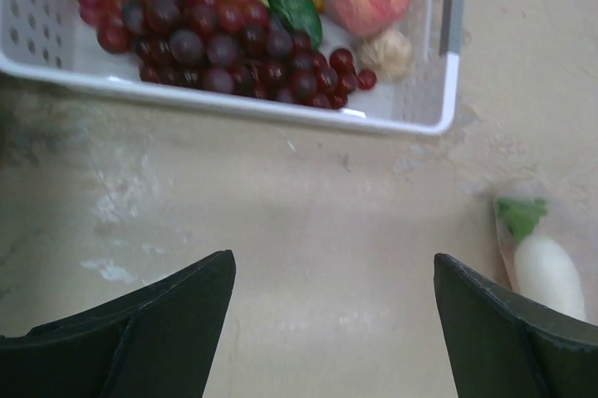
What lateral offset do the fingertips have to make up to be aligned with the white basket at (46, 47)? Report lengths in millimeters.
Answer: Close to 188 mm to the left.
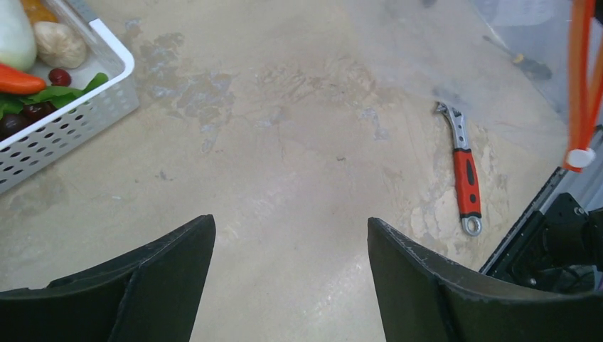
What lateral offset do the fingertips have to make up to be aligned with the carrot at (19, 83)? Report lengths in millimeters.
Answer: Close to 250 mm to the left.
